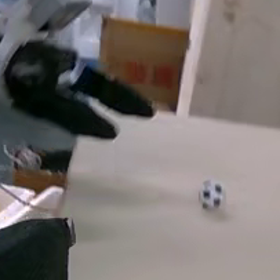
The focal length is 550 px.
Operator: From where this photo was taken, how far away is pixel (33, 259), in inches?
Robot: 3.4in
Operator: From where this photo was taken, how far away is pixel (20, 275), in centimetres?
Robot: 8.1cm
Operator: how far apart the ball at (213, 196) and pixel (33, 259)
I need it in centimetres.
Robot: 37.8cm
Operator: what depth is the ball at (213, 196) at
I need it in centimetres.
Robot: 45.6cm
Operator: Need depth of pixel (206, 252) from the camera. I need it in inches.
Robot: 14.9in
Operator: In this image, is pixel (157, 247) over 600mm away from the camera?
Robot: No
